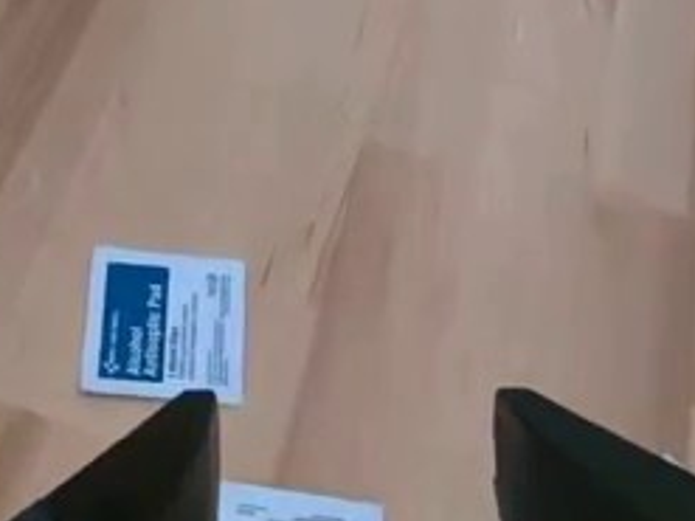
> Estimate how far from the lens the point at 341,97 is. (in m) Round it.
Estimated at 0.35 metres.
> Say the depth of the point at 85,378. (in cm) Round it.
27 centimetres.
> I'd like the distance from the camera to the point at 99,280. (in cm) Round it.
29 centimetres from the camera.
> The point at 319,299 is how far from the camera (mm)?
Approximately 306 millimetres.
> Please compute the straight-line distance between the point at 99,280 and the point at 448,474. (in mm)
About 127 millimetres.
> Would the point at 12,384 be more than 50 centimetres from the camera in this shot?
No.
